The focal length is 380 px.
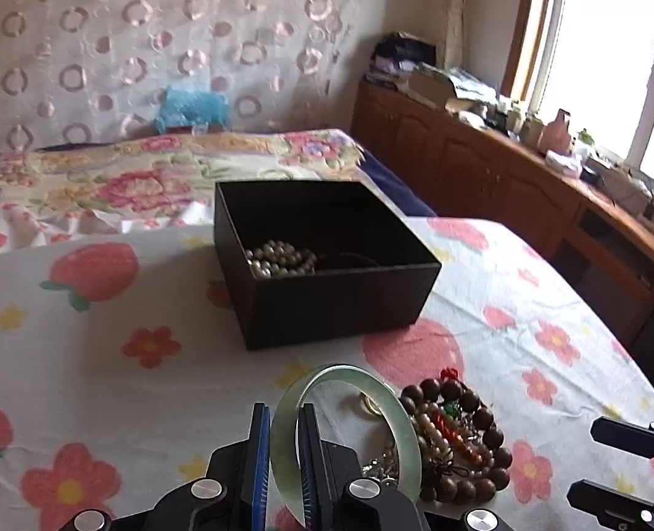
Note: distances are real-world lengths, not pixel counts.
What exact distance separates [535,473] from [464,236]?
0.946ft

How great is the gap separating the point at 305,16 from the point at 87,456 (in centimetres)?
219.2

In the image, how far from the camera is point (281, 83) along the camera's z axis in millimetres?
1961

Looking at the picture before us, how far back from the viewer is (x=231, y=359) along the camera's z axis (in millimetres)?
217

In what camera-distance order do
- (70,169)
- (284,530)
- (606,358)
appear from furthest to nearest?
(70,169)
(606,358)
(284,530)

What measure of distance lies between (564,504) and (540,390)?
95 mm

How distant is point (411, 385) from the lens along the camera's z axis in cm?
21.6

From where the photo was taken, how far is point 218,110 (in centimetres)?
184.6

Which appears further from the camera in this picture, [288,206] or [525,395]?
[288,206]

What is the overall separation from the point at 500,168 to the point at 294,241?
4.507 feet

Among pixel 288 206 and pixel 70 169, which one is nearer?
pixel 288 206

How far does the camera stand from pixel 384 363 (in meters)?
0.24

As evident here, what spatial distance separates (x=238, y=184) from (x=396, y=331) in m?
0.16

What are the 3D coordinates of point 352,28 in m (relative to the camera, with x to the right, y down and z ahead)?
(0.187, -1.400, 1.913)

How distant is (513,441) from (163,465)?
8.25 inches

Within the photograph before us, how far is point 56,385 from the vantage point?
170 millimetres

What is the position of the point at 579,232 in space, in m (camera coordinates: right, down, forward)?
(0.896, -0.151, 1.133)

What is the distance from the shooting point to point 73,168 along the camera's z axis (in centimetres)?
101.0

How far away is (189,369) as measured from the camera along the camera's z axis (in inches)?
8.04

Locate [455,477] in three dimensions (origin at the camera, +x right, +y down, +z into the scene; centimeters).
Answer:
(7.1, 10.8, 17.0)

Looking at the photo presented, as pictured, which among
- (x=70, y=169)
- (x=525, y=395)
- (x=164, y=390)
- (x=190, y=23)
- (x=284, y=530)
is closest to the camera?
(x=284, y=530)

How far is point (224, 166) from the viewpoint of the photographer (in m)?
1.16

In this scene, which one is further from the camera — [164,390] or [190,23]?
[190,23]
